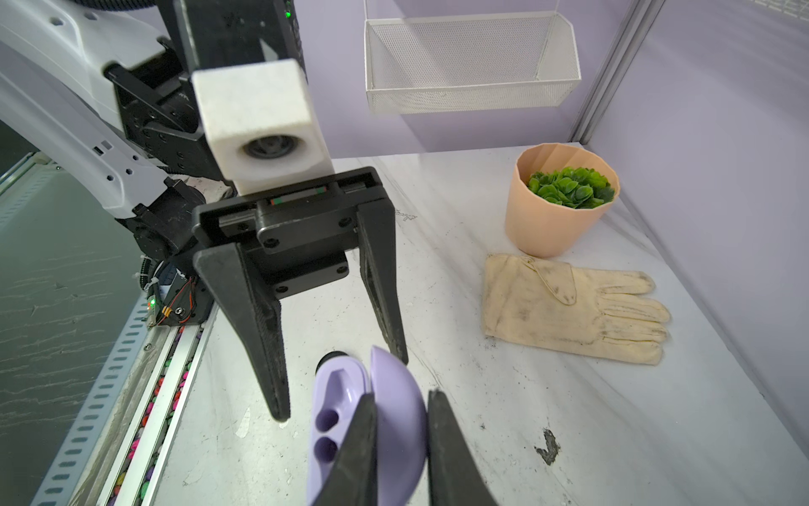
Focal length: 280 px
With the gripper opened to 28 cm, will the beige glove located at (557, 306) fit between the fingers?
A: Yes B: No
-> A: Yes
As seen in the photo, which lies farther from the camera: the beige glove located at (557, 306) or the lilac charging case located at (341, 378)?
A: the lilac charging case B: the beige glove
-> B: the beige glove
